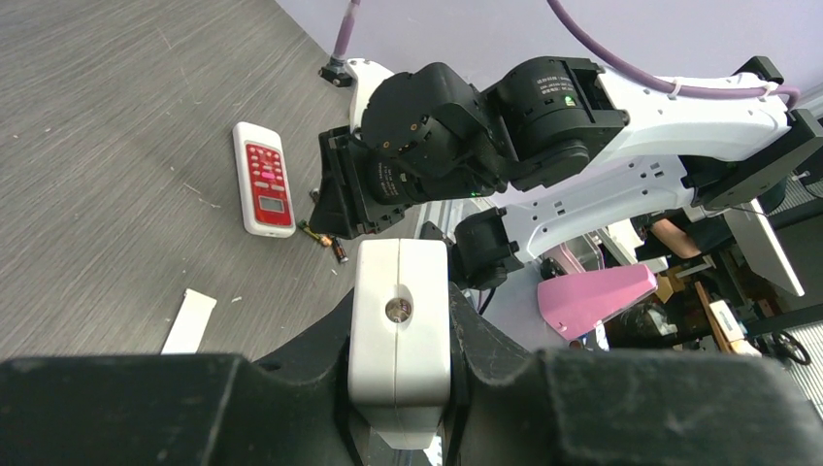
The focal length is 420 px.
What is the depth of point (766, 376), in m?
0.033
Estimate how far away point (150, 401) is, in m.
0.032
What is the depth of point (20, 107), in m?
0.322
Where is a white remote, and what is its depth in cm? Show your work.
Position in the image: (258, 145)
Edges: (239, 183), (286, 176)
Span in the image = sqrt((286 - 239)**2 + (183 - 176)**2) = 48 px
Actual span ~ 5.2 cm
Depth = focal length * actual span / span in the image = 420 * 5.2 / 48 = 45.5 cm
